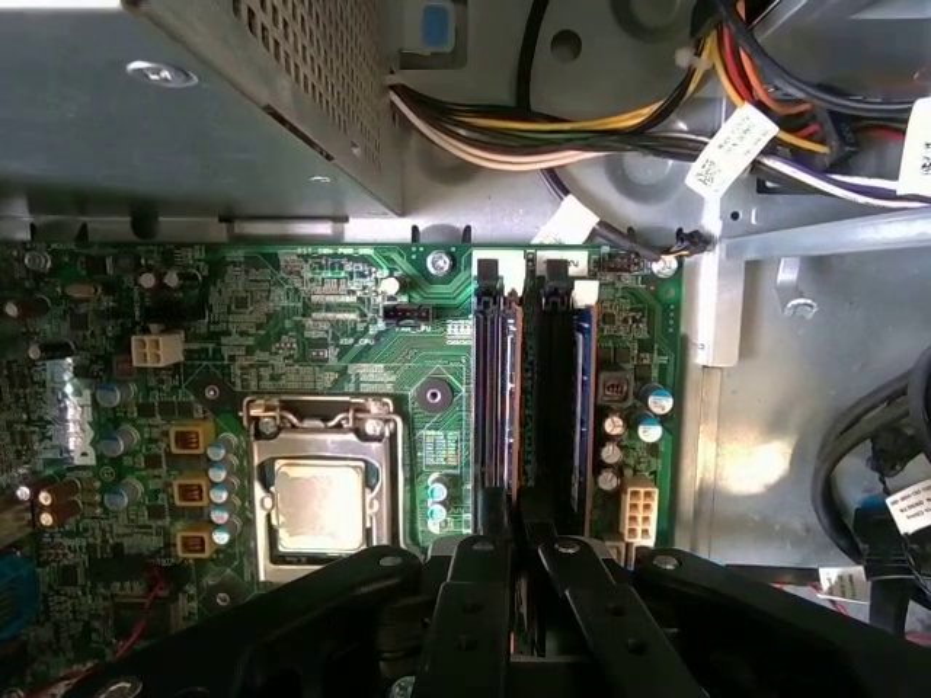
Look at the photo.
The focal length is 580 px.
> For grasp planning: is the width of the square silver processor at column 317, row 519 less than 0.02m?
nope
> Toward the square silver processor in the image: is the green board at column 277, row 319 moved up or down?
down
> What is the camera-frame offset (left/right, up/down, forward/back) of the motherboard at column 234, row 415 relative to the square silver processor at column 317, row 519?
left 0.028m, up 0.035m, forward 0.000m
> For horizontal centring in the photo, must the green board at column 277, row 319 travel left or right?
right
